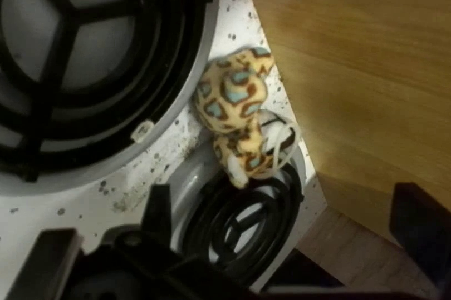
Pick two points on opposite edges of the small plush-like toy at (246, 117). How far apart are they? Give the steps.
True size ≈ 5.9 cm
Opposite edges: (225, 57), (267, 176)
Apparent size = √((267 - 225)² + (176 - 57)²) = 126 px
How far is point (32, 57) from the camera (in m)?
0.13
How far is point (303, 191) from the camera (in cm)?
29.8
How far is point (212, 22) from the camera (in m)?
0.17
